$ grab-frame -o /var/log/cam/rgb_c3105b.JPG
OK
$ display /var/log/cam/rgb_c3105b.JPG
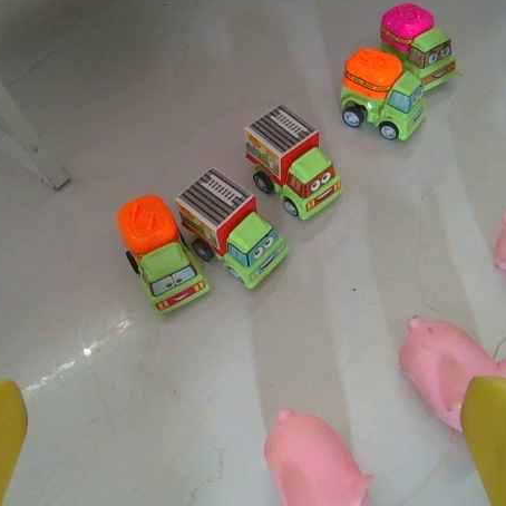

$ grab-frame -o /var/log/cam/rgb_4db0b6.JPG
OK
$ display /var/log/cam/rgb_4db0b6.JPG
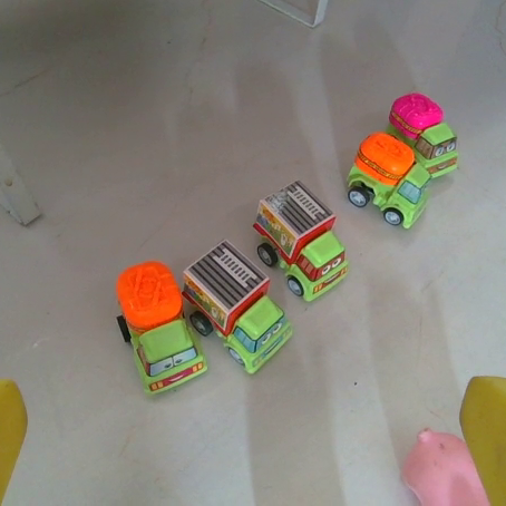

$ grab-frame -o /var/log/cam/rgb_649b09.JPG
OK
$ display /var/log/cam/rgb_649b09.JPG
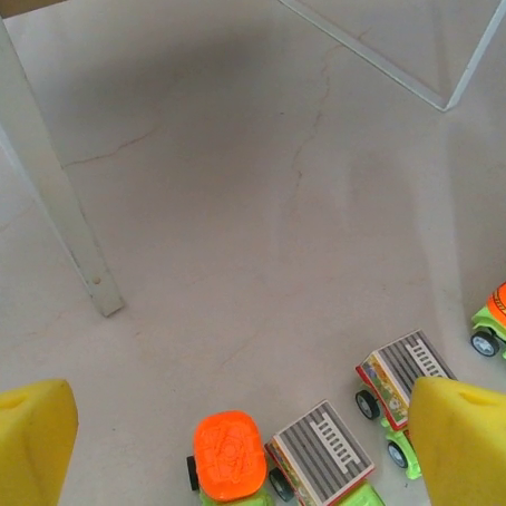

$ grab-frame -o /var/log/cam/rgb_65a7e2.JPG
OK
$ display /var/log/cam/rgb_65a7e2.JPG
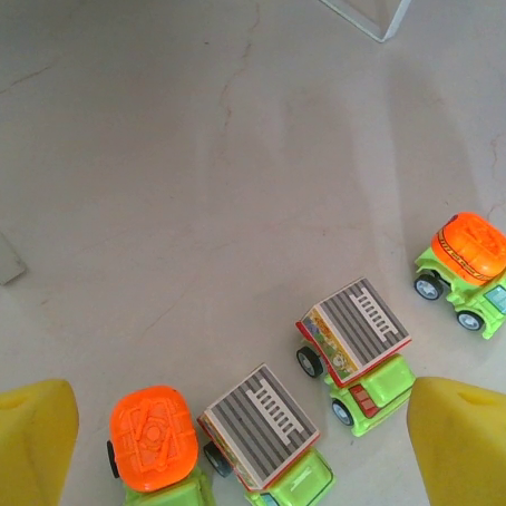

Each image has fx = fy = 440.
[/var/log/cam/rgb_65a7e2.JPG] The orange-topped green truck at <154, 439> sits 0.053 meters from the gripper's fingertips.
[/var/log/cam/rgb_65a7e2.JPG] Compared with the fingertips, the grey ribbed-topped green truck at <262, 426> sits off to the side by 0.007 meters right.
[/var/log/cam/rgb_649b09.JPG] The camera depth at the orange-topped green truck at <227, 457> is 0.156 meters.
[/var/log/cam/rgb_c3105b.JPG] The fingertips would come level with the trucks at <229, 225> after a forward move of 0.112 meters.
